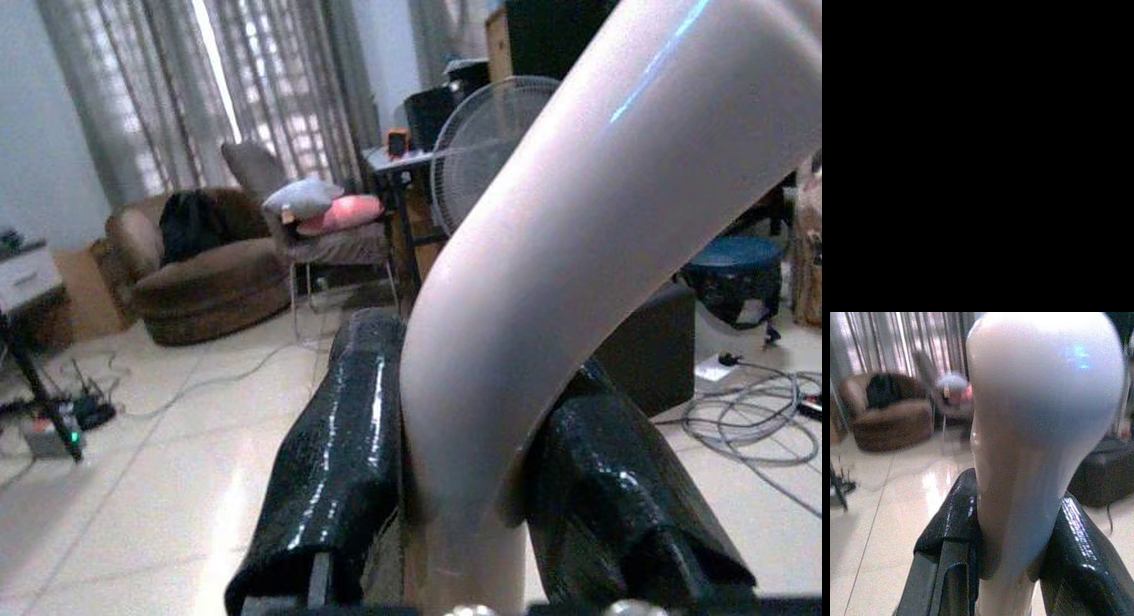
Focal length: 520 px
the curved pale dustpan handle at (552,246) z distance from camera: 5.8 centimetres
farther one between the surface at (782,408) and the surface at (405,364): the surface at (782,408)
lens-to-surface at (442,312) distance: 6.5 centimetres
